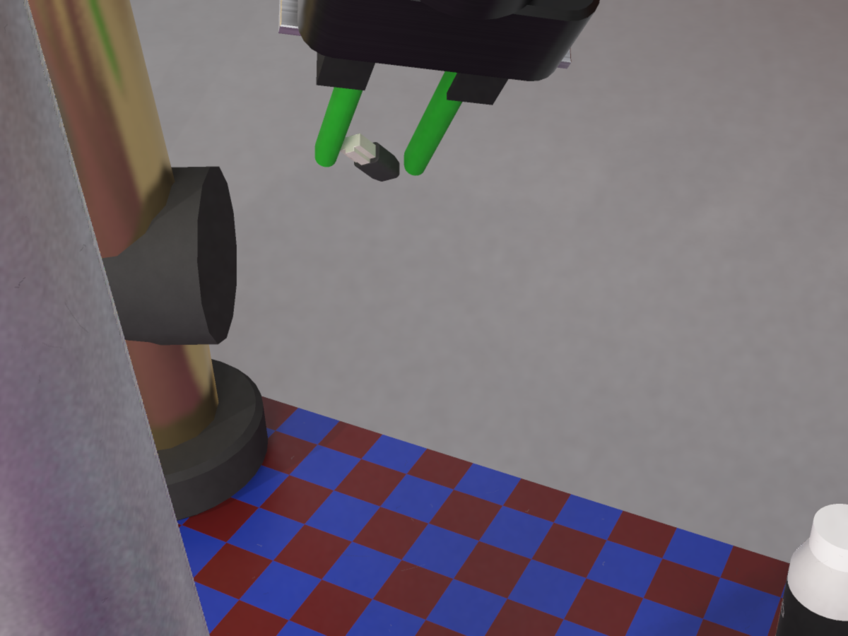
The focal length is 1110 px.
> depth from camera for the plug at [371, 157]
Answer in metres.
0.55 metres.
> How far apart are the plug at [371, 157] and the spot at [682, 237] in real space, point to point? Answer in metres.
That's roughly 1.88 metres.
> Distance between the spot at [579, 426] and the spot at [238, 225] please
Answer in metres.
The distance is about 0.99 metres.
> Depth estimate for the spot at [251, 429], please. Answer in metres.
Close to 0.66 metres.
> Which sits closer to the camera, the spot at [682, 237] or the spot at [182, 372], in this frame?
Should be the spot at [182, 372].
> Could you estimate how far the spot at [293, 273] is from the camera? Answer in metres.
I'd estimate 2.27 metres.
